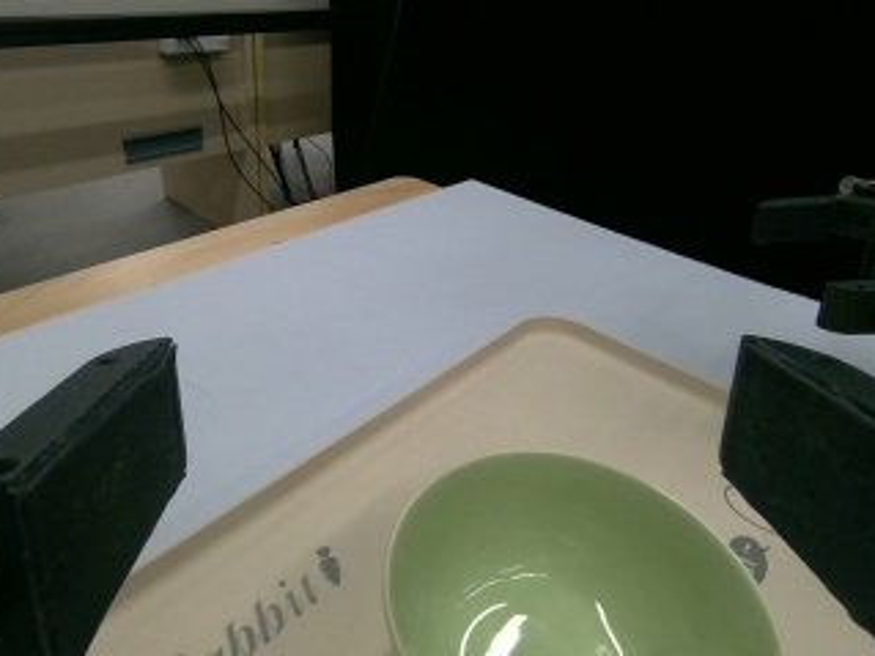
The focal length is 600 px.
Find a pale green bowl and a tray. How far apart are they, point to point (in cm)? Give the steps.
Pale green bowl: at (555, 561), depth ≈ 24.8 cm
Tray: at (264, 588), depth ≈ 24.9 cm
Gap across the image ≈ 12.2 cm
Depth gap = 24.9 - 24.8 = 0.1 cm
Distance = √(gap across the image² + depth gap²) = √(12.2² + 0.1²) = 12.2 cm
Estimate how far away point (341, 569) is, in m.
0.26
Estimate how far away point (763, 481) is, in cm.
8.6
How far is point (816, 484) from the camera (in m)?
0.08
